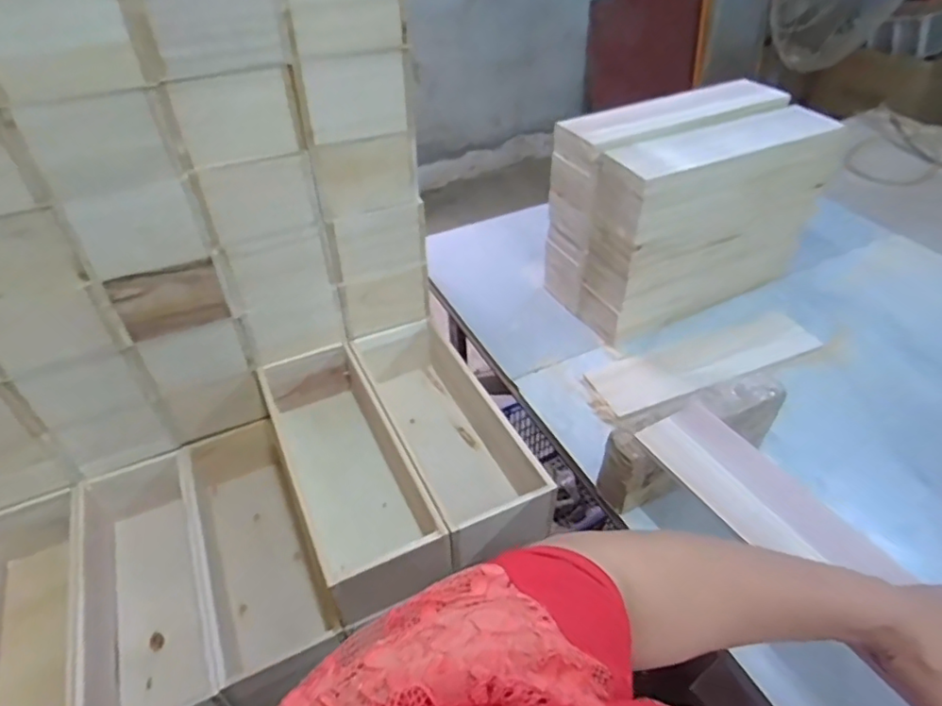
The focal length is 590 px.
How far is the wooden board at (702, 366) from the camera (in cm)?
81.0
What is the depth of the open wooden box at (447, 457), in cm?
76.9
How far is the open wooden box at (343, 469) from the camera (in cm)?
72.0
